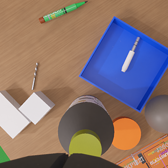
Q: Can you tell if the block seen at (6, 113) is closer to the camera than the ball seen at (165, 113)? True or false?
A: false
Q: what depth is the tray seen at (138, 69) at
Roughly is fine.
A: 317 millimetres.
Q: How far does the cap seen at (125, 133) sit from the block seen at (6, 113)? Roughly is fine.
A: Around 221 millimetres.
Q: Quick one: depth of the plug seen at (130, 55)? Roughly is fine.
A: 307 millimetres from the camera.
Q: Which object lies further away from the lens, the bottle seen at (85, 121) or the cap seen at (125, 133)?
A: The cap lies farther out.
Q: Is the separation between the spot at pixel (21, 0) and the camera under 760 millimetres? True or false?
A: true
